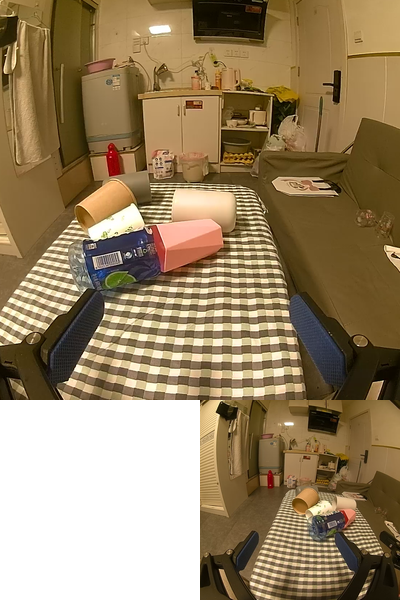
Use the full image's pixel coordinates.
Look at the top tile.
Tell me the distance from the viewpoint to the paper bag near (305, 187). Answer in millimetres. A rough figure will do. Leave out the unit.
1023
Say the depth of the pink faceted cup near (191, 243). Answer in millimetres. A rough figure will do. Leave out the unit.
280
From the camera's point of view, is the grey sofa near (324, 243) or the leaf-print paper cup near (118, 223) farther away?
grey sofa
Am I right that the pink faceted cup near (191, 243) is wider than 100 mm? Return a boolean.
false
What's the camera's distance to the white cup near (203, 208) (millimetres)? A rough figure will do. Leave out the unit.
344
